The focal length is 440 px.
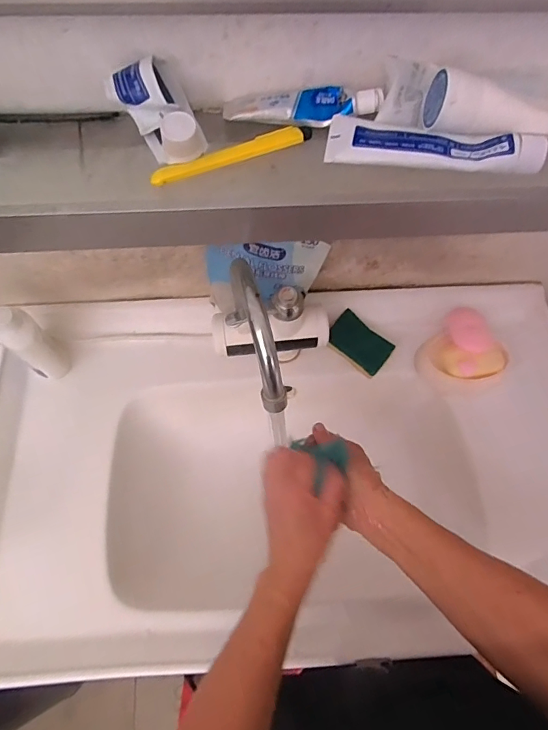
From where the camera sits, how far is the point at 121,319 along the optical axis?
2.106ft

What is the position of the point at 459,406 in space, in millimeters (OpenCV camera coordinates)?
(262, 59, 618)

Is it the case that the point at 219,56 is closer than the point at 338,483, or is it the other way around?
the point at 219,56

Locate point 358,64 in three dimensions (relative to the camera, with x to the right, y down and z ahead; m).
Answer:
(0.069, -0.243, 0.353)

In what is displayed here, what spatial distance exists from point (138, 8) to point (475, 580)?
510 millimetres

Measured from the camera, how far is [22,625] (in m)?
0.496

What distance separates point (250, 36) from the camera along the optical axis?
1.079 ft

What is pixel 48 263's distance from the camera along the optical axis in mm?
561

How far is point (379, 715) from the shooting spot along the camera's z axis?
363mm

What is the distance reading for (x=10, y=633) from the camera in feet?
1.606

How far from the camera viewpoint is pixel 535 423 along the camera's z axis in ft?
1.970

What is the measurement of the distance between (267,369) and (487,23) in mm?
319

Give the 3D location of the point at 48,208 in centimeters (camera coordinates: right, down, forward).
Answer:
(-16.4, -11.4, 31.8)

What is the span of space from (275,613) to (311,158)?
0.393m

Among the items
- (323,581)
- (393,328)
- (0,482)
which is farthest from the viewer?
(393,328)

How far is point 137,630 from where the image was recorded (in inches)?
19.90

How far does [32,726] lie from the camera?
111.7cm

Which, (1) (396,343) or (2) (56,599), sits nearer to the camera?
(2) (56,599)

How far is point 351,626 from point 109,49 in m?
0.586

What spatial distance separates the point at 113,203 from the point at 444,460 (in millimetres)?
541

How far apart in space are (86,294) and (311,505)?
434 mm

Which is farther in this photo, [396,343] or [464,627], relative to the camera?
[396,343]

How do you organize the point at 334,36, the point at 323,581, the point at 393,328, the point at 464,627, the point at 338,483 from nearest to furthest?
the point at 334,36 → the point at 464,627 → the point at 338,483 → the point at 323,581 → the point at 393,328
